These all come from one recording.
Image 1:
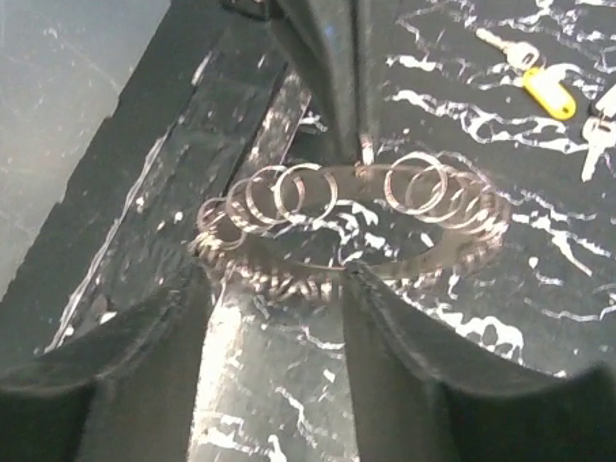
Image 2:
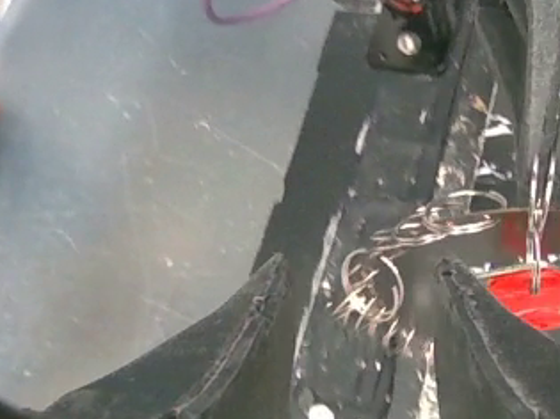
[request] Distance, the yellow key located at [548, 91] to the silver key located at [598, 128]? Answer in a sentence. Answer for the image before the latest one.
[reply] A straight line from the yellow key located at [548, 91] to the silver key located at [598, 128] would be 46mm long.
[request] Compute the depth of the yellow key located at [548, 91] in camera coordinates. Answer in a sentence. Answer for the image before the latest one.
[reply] Looking through the camera, the yellow key located at [548, 91] is about 419mm away.
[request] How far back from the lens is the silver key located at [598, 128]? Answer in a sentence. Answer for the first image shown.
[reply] From the lens, the silver key located at [598, 128] is about 414mm away.
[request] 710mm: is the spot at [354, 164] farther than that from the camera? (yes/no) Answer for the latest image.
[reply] no
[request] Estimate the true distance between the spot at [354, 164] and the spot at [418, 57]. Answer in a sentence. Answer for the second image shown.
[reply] distance from the spot at [354, 164] to the spot at [418, 57] is roughly 105mm
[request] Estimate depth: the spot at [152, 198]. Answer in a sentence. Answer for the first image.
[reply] Seen from the camera, the spot at [152, 198] lies at a depth of 407mm.
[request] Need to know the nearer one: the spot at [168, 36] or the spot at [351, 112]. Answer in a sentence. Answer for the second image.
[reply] Of the spot at [351, 112] and the spot at [168, 36], the one nearer the lens is the spot at [351, 112].
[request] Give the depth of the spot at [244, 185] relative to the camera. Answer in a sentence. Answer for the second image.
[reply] In camera coordinates, the spot at [244, 185] has a depth of 582mm.
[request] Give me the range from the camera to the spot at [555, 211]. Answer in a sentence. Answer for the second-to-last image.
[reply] The distance between the camera and the spot at [555, 211] comes out to 396mm.
